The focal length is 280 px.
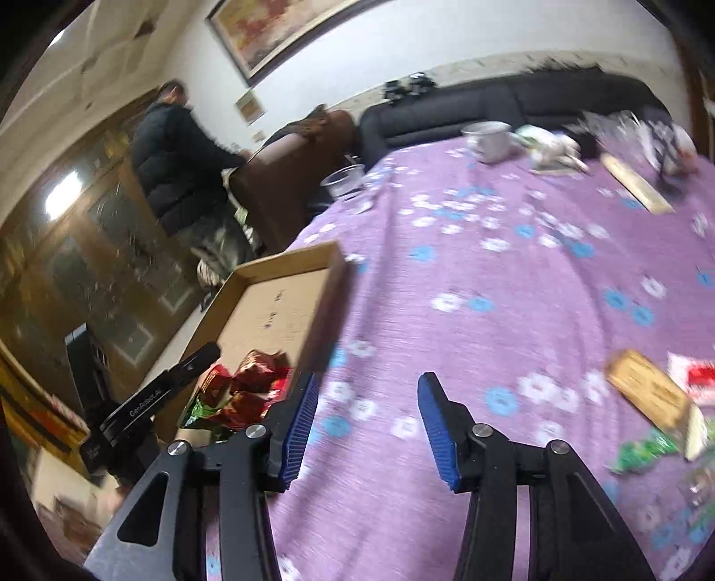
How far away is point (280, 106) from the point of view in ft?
5.78

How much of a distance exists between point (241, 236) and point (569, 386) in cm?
138.3

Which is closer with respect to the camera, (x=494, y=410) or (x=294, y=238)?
(x=494, y=410)

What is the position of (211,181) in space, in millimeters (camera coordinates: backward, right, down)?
(-1024, -703, -578)

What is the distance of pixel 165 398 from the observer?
16.2cm

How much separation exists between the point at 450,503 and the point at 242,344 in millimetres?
302

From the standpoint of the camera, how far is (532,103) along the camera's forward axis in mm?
856

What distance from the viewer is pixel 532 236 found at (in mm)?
253

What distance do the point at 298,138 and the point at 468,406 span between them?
159.3 centimetres

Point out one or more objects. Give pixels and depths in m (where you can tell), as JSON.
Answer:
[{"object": "tray", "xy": [286, 286], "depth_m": 0.385}, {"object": "tan packet", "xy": [648, 389]}]

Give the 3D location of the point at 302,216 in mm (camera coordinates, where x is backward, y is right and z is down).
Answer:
(-1455, -350, -512)

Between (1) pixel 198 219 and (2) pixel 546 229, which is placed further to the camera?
(1) pixel 198 219

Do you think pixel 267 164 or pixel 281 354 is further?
pixel 267 164

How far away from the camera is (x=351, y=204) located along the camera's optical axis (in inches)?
18.53

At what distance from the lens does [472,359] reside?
201mm

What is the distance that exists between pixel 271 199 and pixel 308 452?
1355mm

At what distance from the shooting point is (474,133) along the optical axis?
382mm

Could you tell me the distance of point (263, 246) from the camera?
5.008ft
